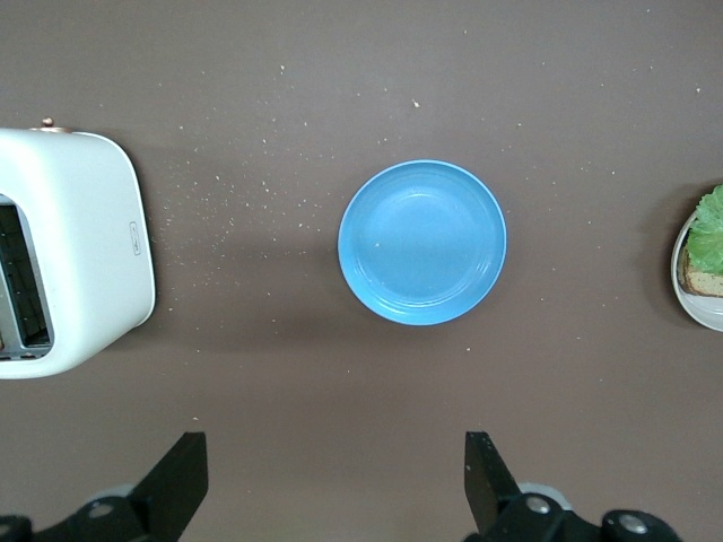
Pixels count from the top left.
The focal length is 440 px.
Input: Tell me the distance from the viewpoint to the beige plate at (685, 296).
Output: 54.7 cm.
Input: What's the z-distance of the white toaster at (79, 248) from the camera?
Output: About 39.0 cm.
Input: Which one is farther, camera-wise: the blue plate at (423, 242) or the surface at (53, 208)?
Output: Probably the blue plate at (423, 242).
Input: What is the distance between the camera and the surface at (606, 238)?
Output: Estimated at 54.3 cm.
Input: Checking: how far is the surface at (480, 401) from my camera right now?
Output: The surface at (480, 401) sits about 59.7 cm away.
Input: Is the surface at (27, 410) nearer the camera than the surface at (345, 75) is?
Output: no
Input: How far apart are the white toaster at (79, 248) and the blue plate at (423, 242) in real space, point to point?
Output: Straight line: 35.6 cm.
